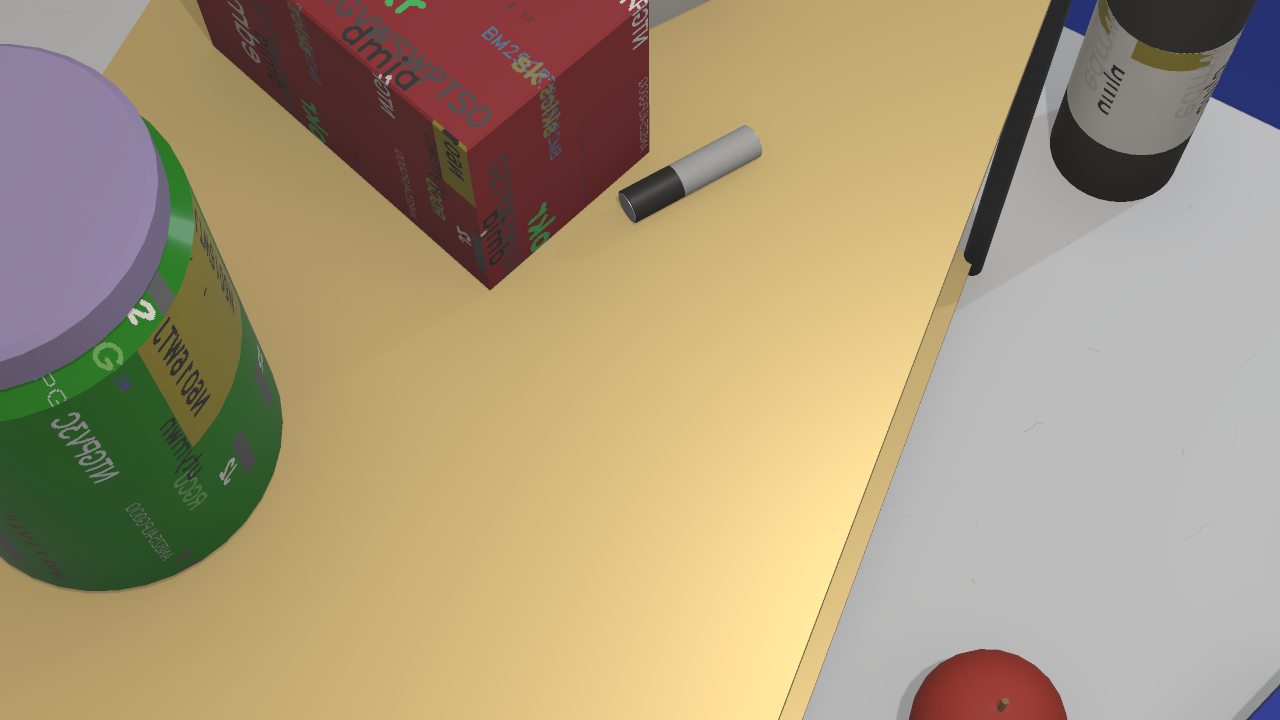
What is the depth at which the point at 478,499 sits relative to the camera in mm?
484

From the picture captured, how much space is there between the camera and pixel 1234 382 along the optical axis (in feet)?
2.582

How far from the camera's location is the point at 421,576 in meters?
0.474

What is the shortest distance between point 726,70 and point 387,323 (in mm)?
132

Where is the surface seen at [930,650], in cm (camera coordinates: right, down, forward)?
(12.0, 12.0, 73.3)

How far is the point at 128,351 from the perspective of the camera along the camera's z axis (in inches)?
14.93

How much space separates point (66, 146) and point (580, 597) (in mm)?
177

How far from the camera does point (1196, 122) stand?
78.8 cm

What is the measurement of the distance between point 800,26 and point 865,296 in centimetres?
9.7

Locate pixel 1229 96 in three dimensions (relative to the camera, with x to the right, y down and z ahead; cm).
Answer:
(57.1, -25.5, 172.6)

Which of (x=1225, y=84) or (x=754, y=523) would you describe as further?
(x=1225, y=84)

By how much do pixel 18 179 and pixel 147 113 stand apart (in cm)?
17.0

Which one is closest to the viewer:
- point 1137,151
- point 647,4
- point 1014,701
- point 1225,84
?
point 647,4

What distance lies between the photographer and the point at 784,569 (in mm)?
474

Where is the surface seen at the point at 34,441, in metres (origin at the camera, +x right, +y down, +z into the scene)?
(-0.130, 0.018, 0.384)

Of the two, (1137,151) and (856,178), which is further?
(1137,151)

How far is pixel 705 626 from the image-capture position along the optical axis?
0.467 metres

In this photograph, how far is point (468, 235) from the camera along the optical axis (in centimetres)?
49.2

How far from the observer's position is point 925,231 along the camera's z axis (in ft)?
1.707

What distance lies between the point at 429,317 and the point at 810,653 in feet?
0.926

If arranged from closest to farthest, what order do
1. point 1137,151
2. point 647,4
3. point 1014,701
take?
point 647,4, point 1014,701, point 1137,151

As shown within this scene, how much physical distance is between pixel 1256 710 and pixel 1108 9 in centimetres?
29.0
